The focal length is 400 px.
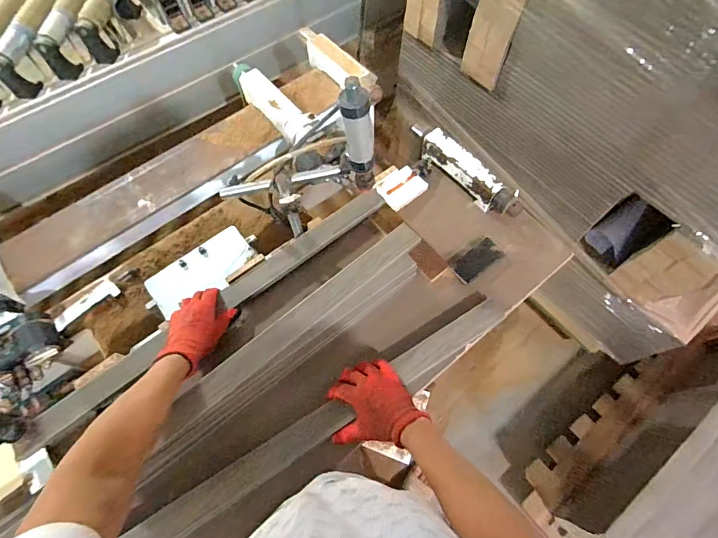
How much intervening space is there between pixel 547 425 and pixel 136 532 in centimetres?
130.8

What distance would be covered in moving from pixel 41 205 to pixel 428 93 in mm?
1326

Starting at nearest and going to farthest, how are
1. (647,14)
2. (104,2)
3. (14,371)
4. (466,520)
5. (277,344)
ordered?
(466,520)
(277,344)
(14,371)
(647,14)
(104,2)

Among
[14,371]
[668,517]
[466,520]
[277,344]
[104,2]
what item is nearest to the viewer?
[466,520]

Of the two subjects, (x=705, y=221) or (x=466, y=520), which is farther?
(x=705, y=221)

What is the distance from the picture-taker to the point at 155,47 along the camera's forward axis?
1.186 metres

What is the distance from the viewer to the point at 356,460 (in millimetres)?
1368

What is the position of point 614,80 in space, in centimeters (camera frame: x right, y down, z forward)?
(64.1, -47.3, 100.0)

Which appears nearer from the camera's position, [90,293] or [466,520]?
[466,520]

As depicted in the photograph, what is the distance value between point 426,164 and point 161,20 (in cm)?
90.0

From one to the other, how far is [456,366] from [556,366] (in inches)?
15.64

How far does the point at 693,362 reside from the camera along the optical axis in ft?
4.534

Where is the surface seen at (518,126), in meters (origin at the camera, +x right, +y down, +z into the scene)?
(0.506, -0.452, 1.271)

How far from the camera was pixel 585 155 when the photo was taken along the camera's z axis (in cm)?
116.1

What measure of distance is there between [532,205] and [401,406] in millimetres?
982

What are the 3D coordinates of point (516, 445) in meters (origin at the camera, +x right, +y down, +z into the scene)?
(0.549, 0.616, 1.394)

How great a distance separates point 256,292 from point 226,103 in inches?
36.27

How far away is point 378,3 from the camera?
1624 mm

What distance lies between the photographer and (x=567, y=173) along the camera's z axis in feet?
3.990

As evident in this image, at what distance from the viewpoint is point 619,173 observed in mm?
1090

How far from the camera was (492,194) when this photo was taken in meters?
0.811

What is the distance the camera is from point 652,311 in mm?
1206

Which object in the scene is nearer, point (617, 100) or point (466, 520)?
point (466, 520)
